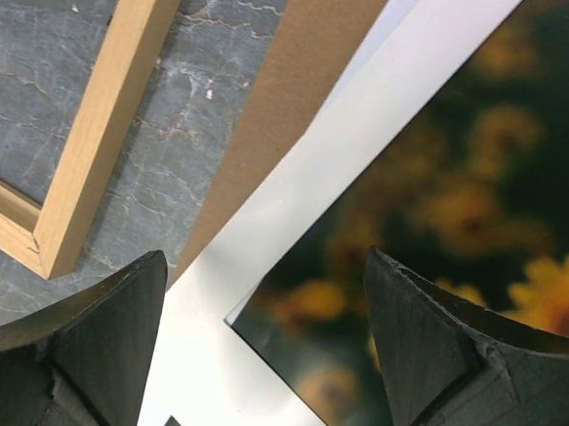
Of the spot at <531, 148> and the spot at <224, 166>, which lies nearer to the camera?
spot at <531, 148>
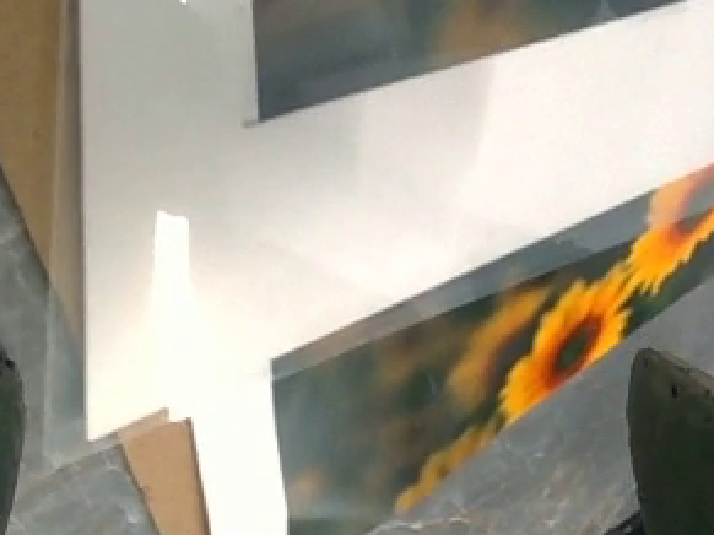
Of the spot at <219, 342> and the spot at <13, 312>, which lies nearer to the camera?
spot at <13, 312>
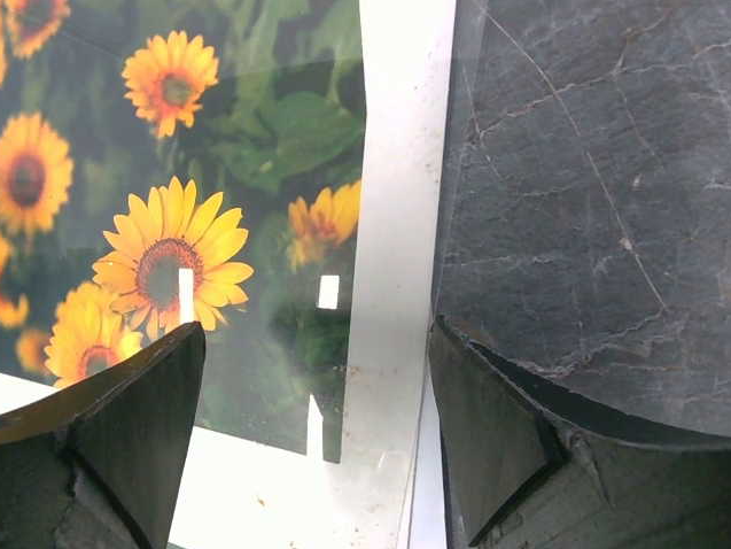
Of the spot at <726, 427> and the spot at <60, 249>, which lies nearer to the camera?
spot at <726, 427>
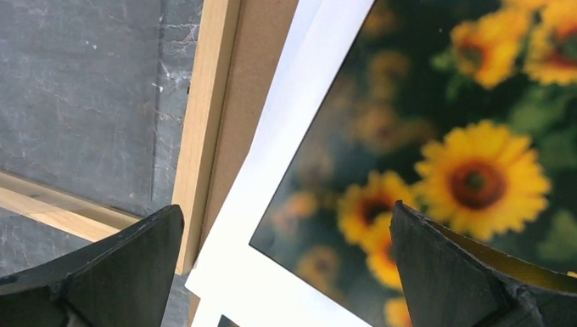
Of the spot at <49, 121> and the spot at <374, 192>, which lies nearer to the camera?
spot at <374, 192>
